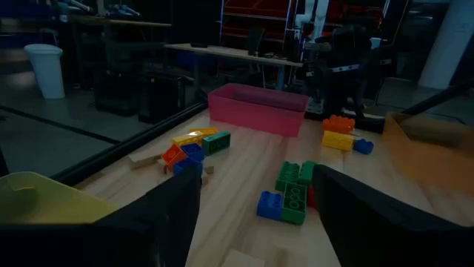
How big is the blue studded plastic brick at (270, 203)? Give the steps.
Physical size ~ 3.4 cm
Opposite edges: (267, 217), (273, 193)
Size in the image = sqrt((273 - 267)**2 + (217 - 193)**2) = 25 px
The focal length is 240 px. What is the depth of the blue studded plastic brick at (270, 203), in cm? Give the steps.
Depth = focal length * physical size / size in the image = 240 * 3.4 / 25 = 32.6 cm
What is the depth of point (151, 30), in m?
3.54
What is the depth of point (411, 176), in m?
0.46
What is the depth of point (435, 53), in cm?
400.0
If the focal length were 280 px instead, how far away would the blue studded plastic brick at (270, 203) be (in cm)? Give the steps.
Depth = focal length * physical size / size in the image = 280 * 3.4 / 25 = 38.1 cm
